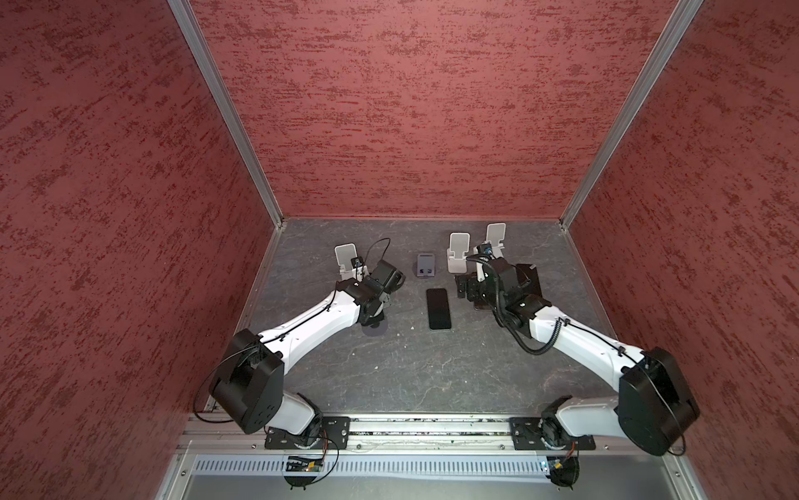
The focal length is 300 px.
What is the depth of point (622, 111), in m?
0.906
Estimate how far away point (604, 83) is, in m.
0.859
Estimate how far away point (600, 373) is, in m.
0.488
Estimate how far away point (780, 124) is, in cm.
54.9
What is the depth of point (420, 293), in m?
1.020
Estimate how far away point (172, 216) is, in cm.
71.5
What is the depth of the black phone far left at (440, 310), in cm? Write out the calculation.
Endpoints: (440, 291), (440, 328)
Real size ≈ 12.6 cm
Size in the image = 328 − 291 = 37 px
Depth = focal length × real size / size in the image = 300 × 12.6 / 37 = 102.2 cm
